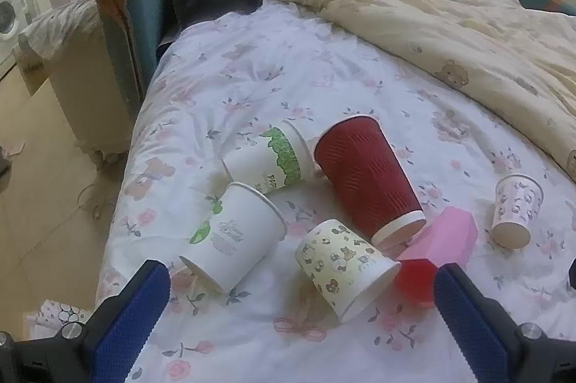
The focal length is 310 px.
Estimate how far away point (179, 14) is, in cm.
53.2
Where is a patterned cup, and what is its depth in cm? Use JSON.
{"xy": [344, 267], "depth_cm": 22.8}
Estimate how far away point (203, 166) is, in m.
0.355
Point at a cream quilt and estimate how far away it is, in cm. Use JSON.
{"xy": [540, 70], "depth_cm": 52.4}
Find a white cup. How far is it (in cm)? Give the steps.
Pixel: (246, 224)
Opposite edges: (211, 216), (257, 262)
Size in pixels = sqrt((257 - 211)^2 + (262 - 216)^2) = 65 px
Physical size ≈ 5.4 cm
Depth = focal length * physical size / size in pixels = 310 * 5.4 / 65 = 25.8 cm
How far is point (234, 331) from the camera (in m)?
0.236
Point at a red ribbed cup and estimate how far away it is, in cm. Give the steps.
Pixel: (355, 156)
Opposite edges: (338, 199), (400, 166)
Size in pixels = sqrt((400 - 338)^2 + (199 - 166)^2) = 70 px
Physical size ≈ 7.2 cm
Depth = focal length * physical size / size in pixels = 310 * 7.2 / 70 = 31.9 cm
